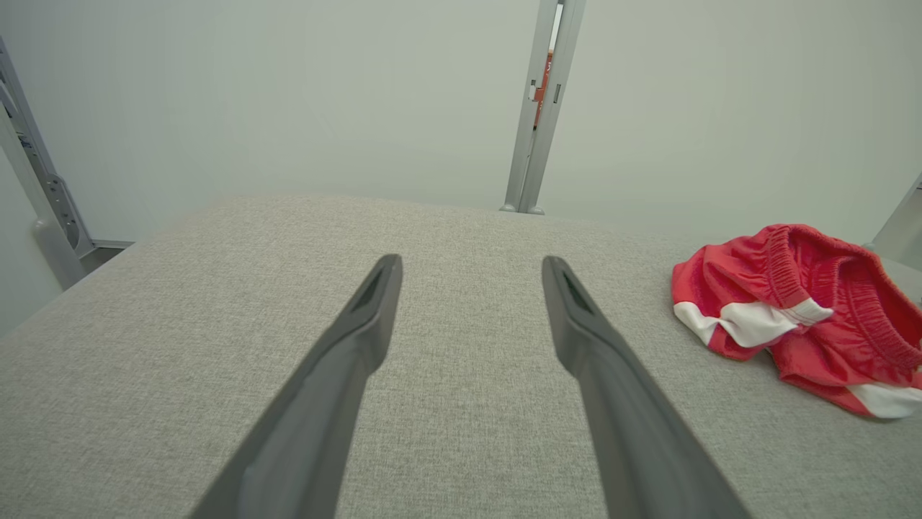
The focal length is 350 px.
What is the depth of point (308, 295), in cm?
27.4
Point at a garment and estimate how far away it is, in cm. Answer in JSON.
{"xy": [786, 293], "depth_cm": 23.2}
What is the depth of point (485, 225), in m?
0.41
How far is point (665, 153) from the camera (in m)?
0.74
